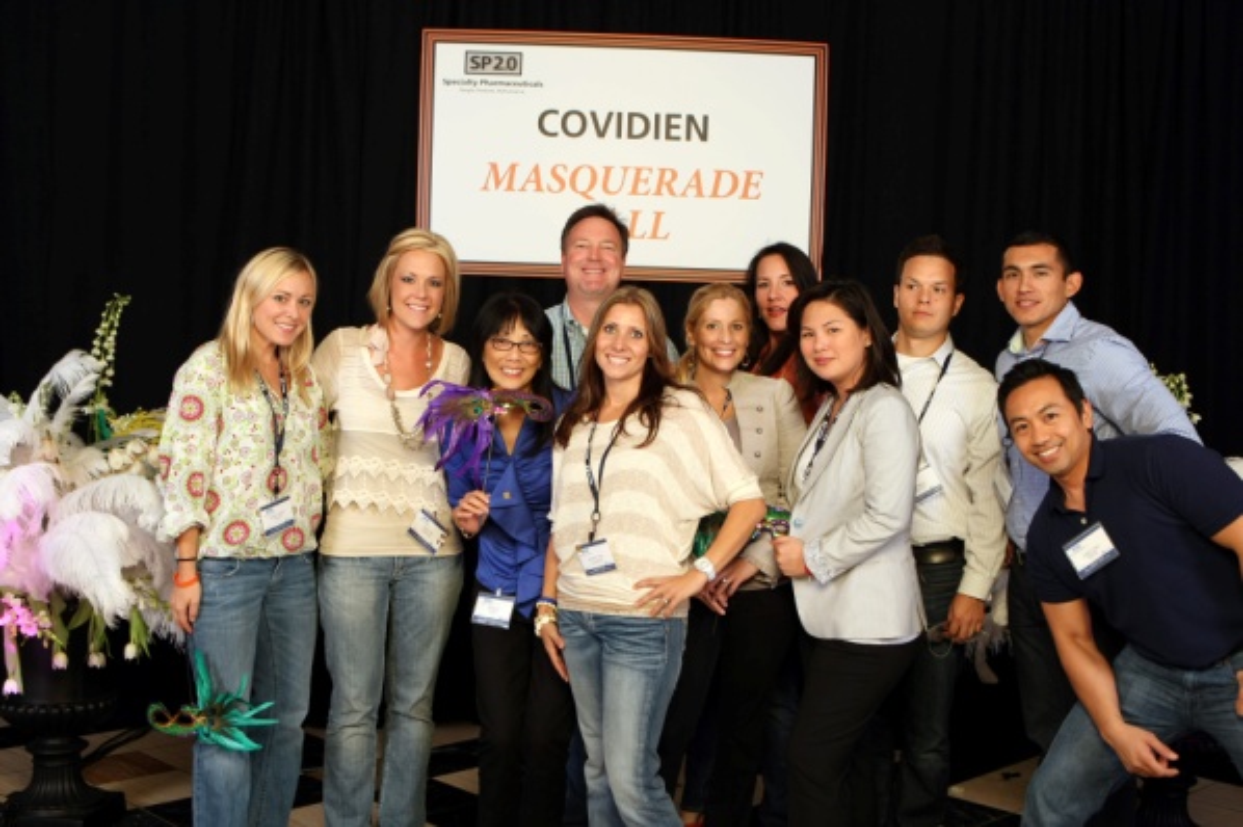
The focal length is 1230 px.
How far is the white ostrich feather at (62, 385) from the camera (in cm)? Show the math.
Edges: (90, 354), (40, 425)
Real size ≈ 23.8 cm
Size in pixels = sqrt((90 - 40)^2 + (425 - 354)^2) = 87 px
Distance = focal length * real size / size in pixels = 1230 * 23.8 / 87 = 336.5 cm
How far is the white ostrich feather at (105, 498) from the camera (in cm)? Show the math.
Edges: (54, 505), (161, 514)
Real size ≈ 27.0 cm
Size in pixels = sqrt((161 - 54)^2 + (514 - 505)^2) = 107 px
Distance = focal length * real size / size in pixels = 1230 * 27.0 / 107 = 310.4 cm
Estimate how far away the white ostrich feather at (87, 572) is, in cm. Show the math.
Edges: (108, 513), (108, 624)
Real size ≈ 27.3 cm
Size in pixels = 624 - 513 = 111 px
Distance = focal length * real size / size in pixels = 1230 * 27.3 / 111 = 302.5 cm
